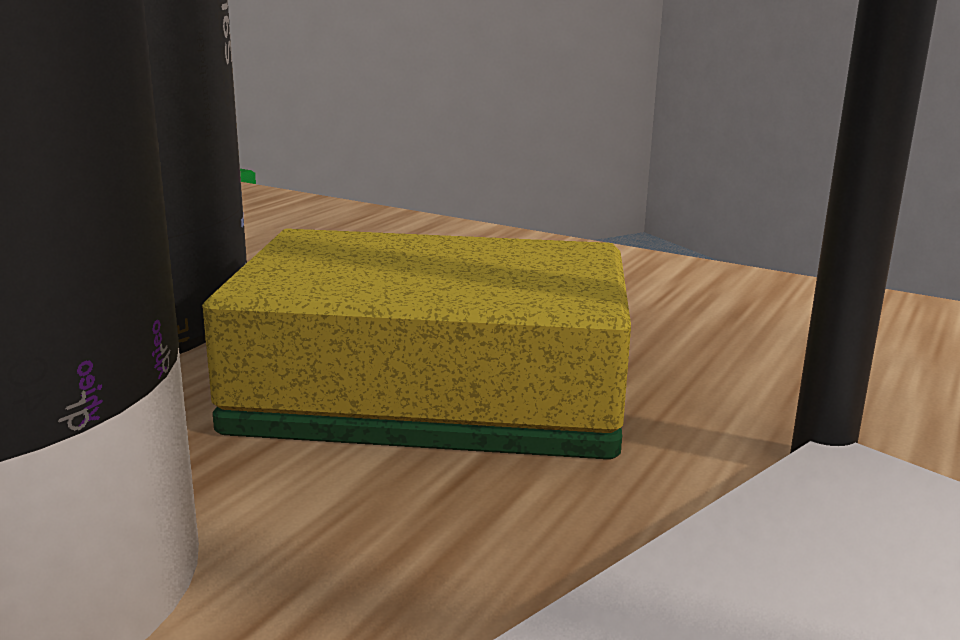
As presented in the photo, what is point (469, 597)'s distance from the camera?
0.538 feet

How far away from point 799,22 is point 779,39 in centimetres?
9.1

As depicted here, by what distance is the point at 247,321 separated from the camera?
20.6 cm

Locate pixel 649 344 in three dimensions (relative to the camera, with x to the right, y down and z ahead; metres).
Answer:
(0.049, 0.007, 0.273)

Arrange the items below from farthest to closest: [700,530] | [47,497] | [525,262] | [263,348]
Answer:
1. [525,262]
2. [263,348]
3. [700,530]
4. [47,497]

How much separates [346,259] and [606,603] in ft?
0.38

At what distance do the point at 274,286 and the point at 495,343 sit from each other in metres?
0.05

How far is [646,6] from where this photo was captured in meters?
3.38

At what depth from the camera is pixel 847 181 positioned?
183mm

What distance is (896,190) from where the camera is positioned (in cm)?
18.2

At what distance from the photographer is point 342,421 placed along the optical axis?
21.3 cm

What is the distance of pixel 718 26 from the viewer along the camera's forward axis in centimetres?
320.2

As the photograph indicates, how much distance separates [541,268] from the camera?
230 mm

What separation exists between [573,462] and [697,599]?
0.198 ft

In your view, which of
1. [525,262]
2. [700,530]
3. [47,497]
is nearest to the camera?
[47,497]

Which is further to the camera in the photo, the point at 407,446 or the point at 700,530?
the point at 407,446

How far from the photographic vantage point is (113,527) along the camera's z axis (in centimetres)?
14.2

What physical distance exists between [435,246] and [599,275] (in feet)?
0.15

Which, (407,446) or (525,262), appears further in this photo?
(525,262)

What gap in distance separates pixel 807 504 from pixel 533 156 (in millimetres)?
3229

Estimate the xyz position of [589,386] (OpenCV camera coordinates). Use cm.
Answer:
(2.3, 1.4, 20.3)

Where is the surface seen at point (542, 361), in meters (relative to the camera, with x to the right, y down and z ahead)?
(0.013, 0.009, 0.202)

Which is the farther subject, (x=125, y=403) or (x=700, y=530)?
(x=700, y=530)
